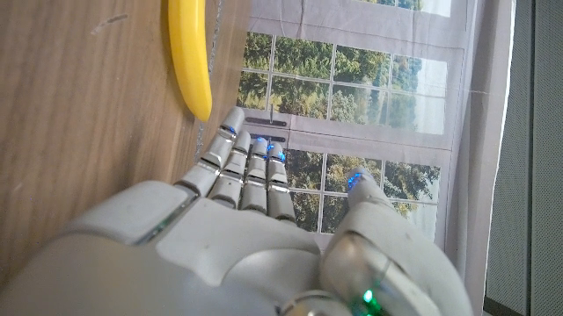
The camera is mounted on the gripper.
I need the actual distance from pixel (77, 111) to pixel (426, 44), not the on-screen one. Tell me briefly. The distance separating pixel (77, 111) and pixel (426, 44) is roughly 34.7 inches.
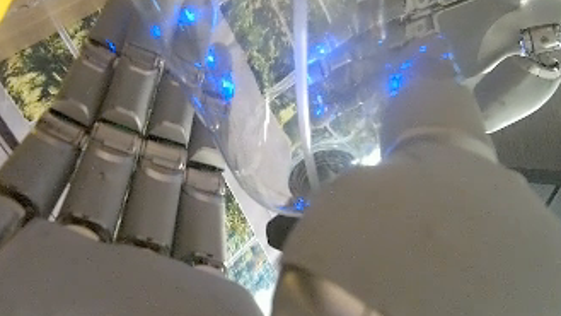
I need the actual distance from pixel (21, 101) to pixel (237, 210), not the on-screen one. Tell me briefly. The distance separating pixel (21, 101) and pixel (237, 210) is roughly 16.5 inches.
